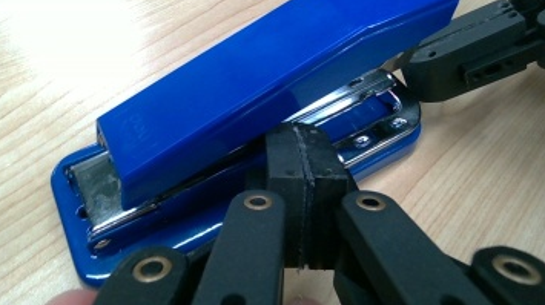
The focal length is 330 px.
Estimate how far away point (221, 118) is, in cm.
8.3
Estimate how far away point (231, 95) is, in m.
0.085
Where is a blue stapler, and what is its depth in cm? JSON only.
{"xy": [145, 187], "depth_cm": 8.4}
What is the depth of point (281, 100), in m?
0.088
